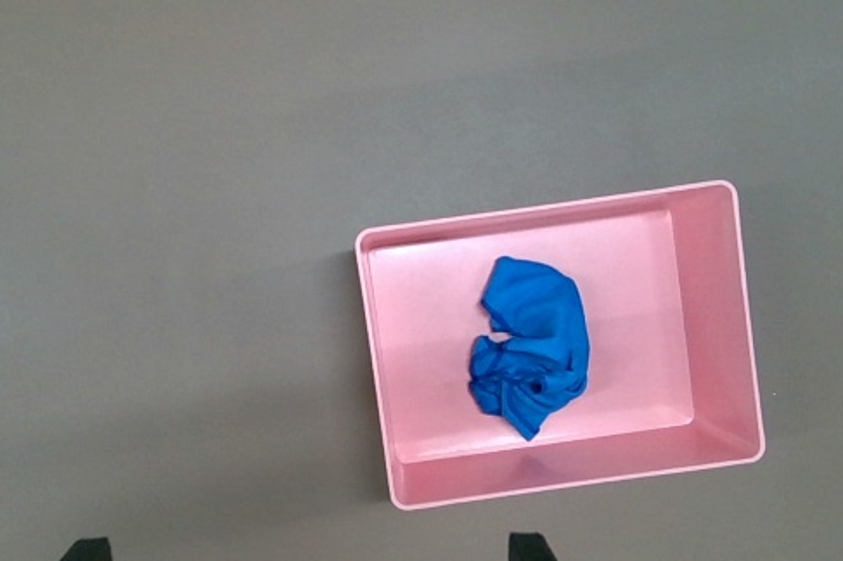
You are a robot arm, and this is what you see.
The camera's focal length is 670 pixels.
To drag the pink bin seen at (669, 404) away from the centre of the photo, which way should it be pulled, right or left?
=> Right.
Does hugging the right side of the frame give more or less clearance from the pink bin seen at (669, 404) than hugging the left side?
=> Less.
